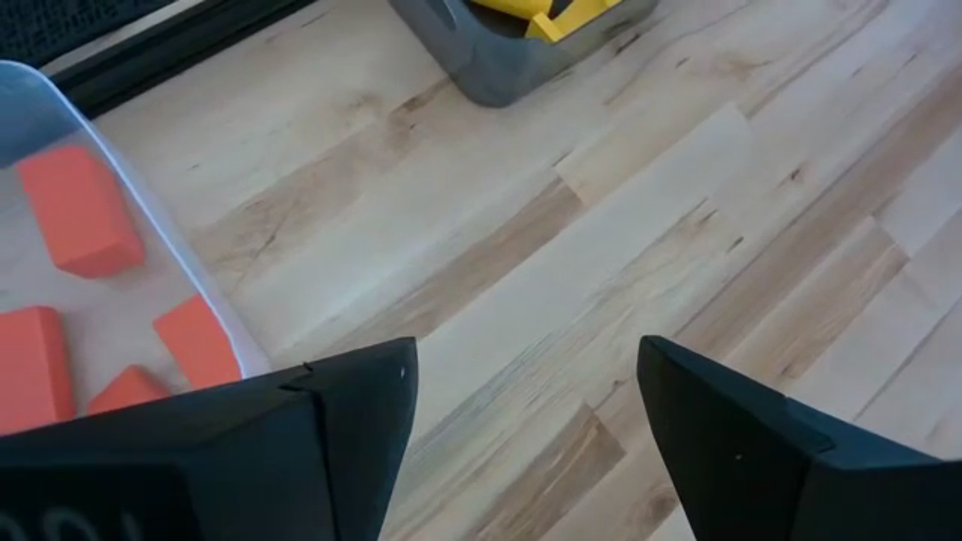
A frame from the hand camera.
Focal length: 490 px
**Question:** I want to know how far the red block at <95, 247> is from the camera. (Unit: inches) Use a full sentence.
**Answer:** The distance between the lens and the red block at <95, 247> is 9.6 in.

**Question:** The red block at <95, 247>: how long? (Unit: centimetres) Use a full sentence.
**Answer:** The object referred to as the red block at <95, 247> is roughly 6.8 cm long.

